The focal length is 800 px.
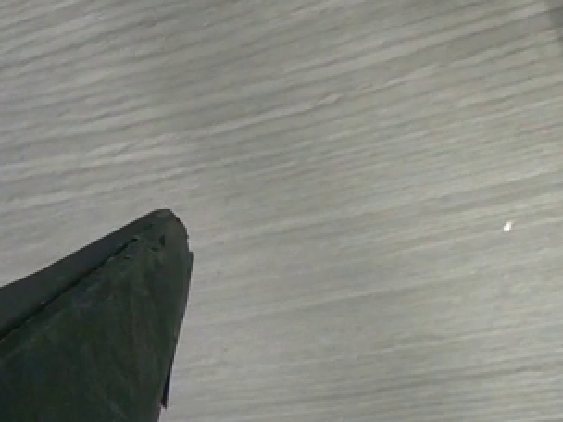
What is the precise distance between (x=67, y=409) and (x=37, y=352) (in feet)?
0.04

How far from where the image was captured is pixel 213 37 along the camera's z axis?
221 millimetres

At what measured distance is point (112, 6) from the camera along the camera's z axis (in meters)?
0.23

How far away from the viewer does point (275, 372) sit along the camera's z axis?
0.29 metres

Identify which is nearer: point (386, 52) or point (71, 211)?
point (386, 52)

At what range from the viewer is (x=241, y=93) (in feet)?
0.75

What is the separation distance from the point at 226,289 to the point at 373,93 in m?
0.09

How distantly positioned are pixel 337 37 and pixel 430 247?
2.76 inches

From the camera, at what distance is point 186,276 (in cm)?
15.8

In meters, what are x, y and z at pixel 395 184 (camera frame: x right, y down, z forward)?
(0.033, -0.008, 0.229)

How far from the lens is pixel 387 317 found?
0.852 ft

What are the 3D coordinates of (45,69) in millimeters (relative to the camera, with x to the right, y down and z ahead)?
(-66, -41, 246)

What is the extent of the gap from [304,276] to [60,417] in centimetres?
15.7

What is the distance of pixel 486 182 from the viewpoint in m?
0.22

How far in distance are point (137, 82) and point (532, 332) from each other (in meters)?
0.14

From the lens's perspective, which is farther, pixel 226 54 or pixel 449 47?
pixel 226 54

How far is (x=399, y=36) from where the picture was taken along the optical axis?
202 millimetres

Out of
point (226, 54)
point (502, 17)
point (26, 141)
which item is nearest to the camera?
point (502, 17)

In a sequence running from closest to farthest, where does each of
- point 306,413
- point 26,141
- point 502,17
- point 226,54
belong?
point 502,17 < point 226,54 < point 26,141 < point 306,413

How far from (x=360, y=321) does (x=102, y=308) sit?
0.513 feet

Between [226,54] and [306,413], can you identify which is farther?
[306,413]

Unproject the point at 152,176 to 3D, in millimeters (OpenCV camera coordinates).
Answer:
(-38, -11, 256)

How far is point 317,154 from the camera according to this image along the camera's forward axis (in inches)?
9.13
